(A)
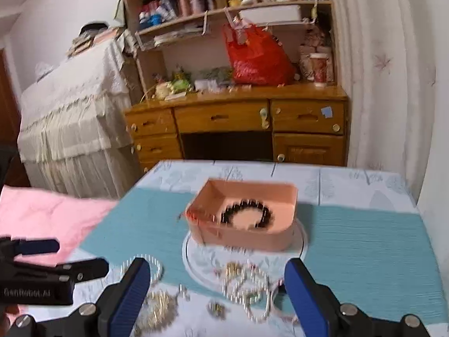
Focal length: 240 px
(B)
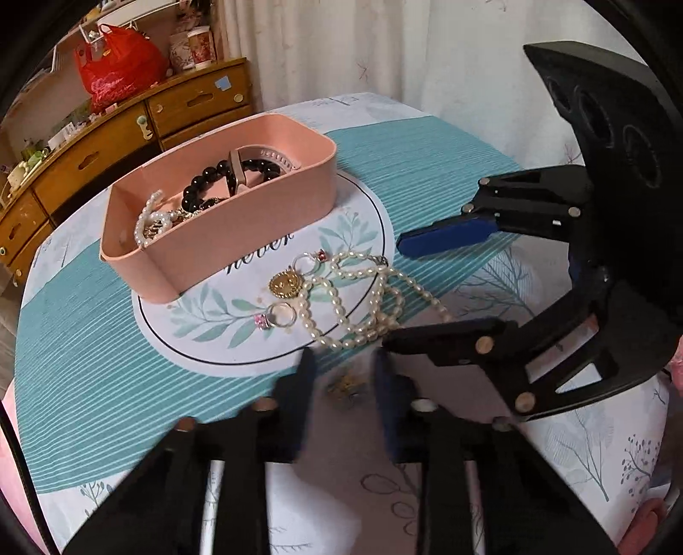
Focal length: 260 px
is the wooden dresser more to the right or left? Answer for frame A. right
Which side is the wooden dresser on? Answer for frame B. left
